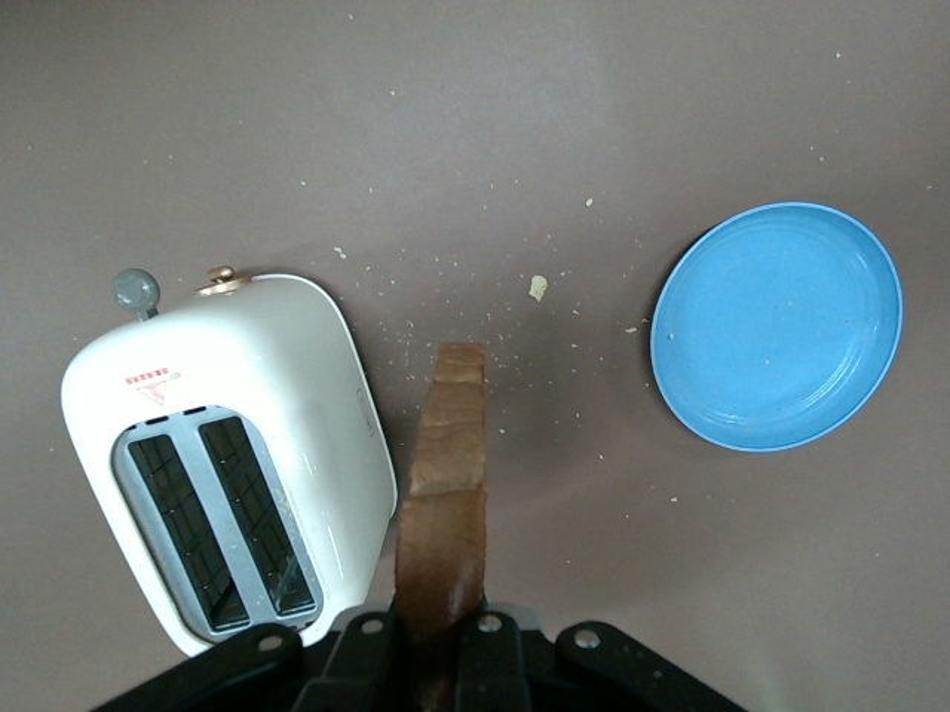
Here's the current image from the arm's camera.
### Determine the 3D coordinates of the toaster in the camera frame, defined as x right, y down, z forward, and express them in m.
-0.154, 0.036, 0.343

